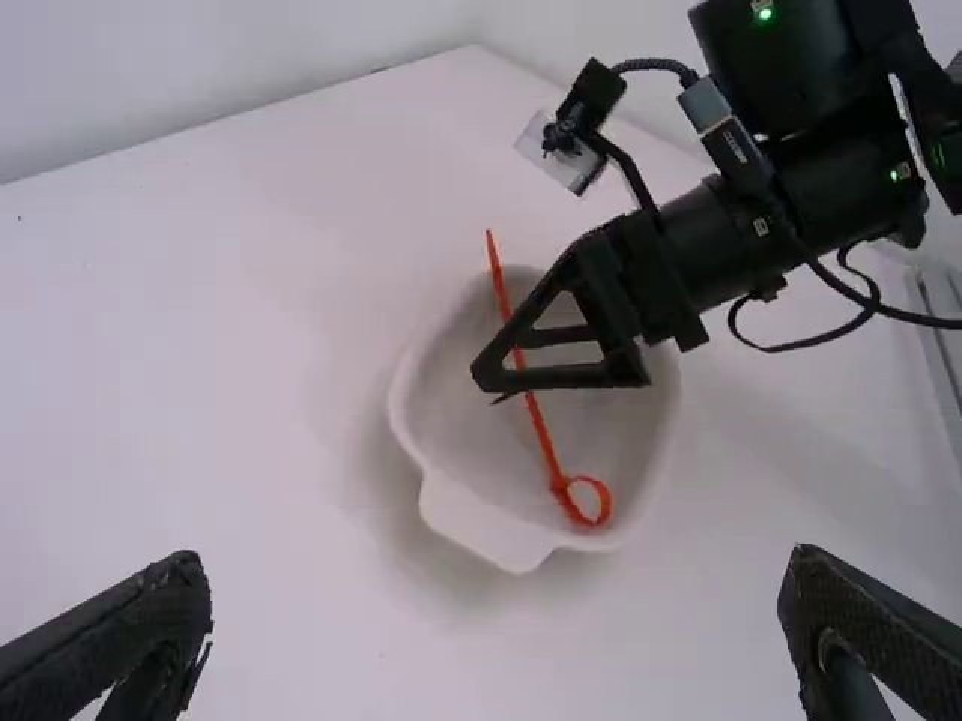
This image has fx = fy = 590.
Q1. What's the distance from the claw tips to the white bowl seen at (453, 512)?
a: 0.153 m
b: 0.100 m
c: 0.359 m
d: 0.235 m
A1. a: 0.153 m

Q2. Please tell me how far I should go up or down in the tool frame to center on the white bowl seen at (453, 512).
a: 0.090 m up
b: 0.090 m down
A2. b: 0.090 m down

